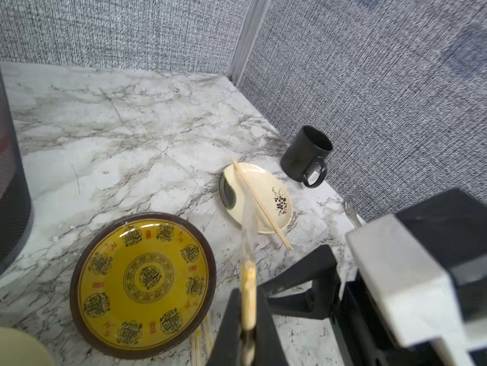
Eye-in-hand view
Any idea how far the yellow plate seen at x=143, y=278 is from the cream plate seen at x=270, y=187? roughly 0.265 meters
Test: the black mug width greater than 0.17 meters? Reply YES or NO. NO
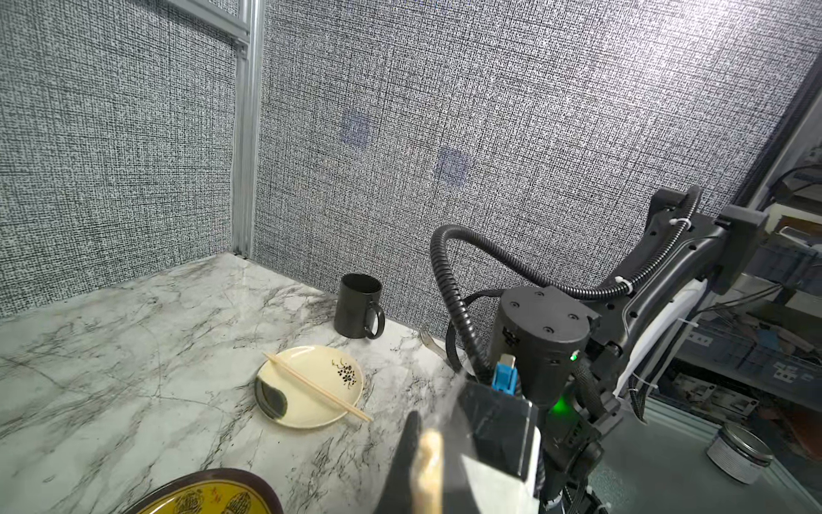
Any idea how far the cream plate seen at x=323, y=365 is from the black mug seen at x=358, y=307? roughly 0.110 meters
